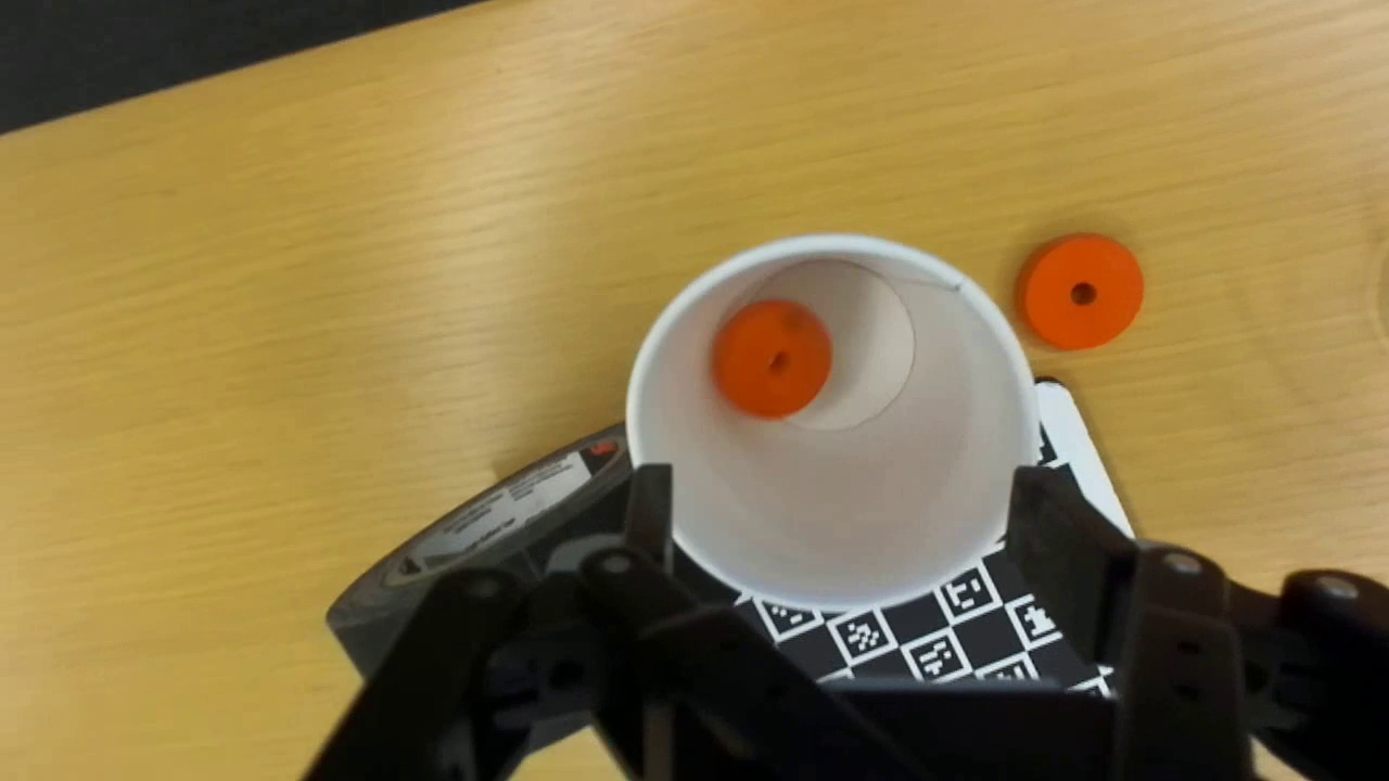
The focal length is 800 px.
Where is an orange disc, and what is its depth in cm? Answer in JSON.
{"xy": [761, 380], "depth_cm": 24.7}
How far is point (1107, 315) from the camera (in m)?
0.25
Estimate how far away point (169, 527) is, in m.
0.34
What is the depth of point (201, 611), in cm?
35.1
